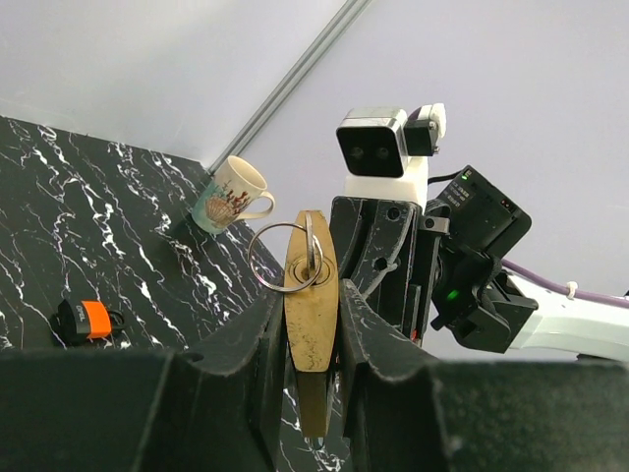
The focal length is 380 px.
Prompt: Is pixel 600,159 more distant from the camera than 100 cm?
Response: Nope

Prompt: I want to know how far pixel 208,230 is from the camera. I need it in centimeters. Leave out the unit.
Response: 75

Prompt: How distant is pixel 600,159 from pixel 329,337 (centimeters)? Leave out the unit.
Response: 79

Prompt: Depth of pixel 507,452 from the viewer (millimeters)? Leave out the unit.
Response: 29

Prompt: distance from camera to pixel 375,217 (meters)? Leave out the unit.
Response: 0.24

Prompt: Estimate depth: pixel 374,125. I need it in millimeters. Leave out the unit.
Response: 236

